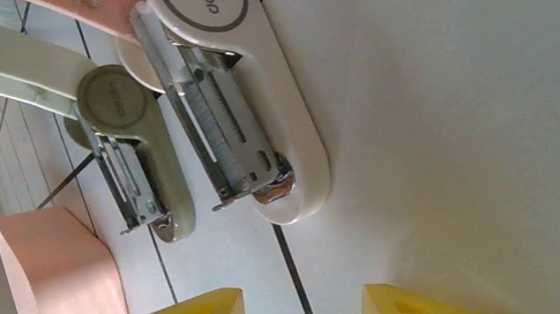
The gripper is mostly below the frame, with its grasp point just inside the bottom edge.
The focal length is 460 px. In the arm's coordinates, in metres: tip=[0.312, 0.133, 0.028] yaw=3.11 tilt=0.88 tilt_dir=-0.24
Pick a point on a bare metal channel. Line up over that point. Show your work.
Bare metal channel: at (225, 133)
Where the gripper would land: (361, 276)
Gap right in the image ≈ -0.023 m
Gap up in the image ≈ 0.033 m
Image right, in the arm's axes = (cos(yaw), sin(yaw)) = (cos(3.11), sin(3.11)) = (-1.000, 0.032)
Image up, in the arm's axes = (-sin(yaw), cos(yaw)) = (-0.032, -1.000)
Move = gap right × image right + gap up × image up = -0.023 × (-1.000, 0.032) + 0.033 × (-0.032, -1.000) = (0.022, -0.034) m
Goal = tip + move = (0.312, 0.133) + (0.022, -0.034) = (0.334, 0.099) m
Length of the move = √(0.022² + (-0.034)²) = 0.040 m
Lined up to begin with (within 0.02 m)? 0.040 ≥ 0.02, so no
